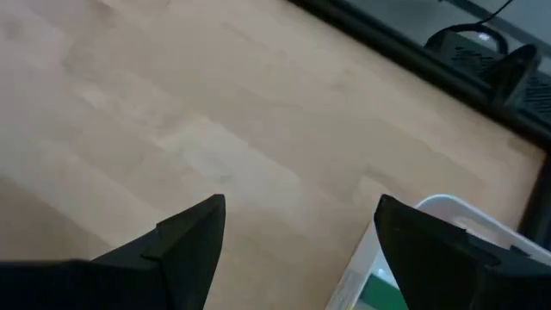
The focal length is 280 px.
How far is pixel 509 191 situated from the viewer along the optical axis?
0.899 feet

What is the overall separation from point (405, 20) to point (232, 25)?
1.324 meters

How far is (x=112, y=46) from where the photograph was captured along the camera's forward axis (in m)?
0.278

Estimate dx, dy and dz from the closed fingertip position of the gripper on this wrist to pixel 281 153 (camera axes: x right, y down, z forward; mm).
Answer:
(-6, -21, 158)

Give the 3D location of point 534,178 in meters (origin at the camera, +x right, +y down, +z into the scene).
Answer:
(0.261, 0.023, 0.278)

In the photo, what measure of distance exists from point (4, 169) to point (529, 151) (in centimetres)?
50.8

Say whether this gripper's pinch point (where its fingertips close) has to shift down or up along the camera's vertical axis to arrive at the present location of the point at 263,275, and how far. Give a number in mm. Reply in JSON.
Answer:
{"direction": "down", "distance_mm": 87}

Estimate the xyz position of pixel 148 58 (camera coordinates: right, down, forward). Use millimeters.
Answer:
(-129, -98, 278)

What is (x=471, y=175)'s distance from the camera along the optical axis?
275 mm

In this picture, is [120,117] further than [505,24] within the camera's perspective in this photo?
No

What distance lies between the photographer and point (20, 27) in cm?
27.6

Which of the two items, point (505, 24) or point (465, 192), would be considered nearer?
point (465, 192)

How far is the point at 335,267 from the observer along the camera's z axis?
0.249m

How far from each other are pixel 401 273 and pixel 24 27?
0.386m

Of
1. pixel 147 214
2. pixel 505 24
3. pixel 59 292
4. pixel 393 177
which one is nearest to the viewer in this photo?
pixel 59 292

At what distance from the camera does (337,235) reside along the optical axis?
0.836 feet

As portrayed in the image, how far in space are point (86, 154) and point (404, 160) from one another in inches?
11.92

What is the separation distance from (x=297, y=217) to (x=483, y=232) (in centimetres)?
14.5

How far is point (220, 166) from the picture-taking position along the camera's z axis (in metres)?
0.261

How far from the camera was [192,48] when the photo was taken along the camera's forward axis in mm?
284

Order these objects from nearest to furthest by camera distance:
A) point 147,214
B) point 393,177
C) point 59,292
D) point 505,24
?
point 59,292
point 147,214
point 393,177
point 505,24

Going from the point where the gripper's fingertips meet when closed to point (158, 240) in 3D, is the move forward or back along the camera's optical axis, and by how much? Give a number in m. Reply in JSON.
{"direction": "back", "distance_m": 0.043}

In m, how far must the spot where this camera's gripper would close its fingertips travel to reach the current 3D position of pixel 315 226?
0.155

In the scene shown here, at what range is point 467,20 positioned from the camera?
134.0cm

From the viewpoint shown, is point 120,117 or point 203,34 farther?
point 203,34

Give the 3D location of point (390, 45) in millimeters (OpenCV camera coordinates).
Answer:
(116, -113, 282)

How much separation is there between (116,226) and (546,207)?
15.50 inches
